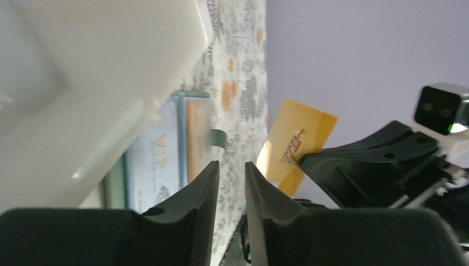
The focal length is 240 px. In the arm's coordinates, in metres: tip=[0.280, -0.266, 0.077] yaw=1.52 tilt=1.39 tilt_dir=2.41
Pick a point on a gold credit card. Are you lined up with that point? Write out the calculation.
Gold credit card: at (303, 124)
Where the gripper would land, going straight down: (147, 161)
Offset right in the picture ≈ 0.055 m
Offset up in the picture ≈ 0.028 m
Picture right, in the arm's axes = (cos(yaw), sin(yaw)) = (cos(1.52), sin(1.52)) = (0.051, 0.999)
Picture up, in the arm's axes = (-sin(yaw), cos(yaw)) = (-0.999, 0.051)
Move = offset right × picture right + offset up × picture up = 0.055 × (0.051, 0.999) + 0.028 × (-0.999, 0.051) = (-0.025, 0.056) m
Goal = tip + move = (0.280, -0.266) + (-0.025, 0.056) = (0.255, -0.210) m
Length of the move = √((-0.025)² + 0.056²) = 0.061 m
Lined up (within 0.02 m)? 0.061 ≥ 0.02, so no
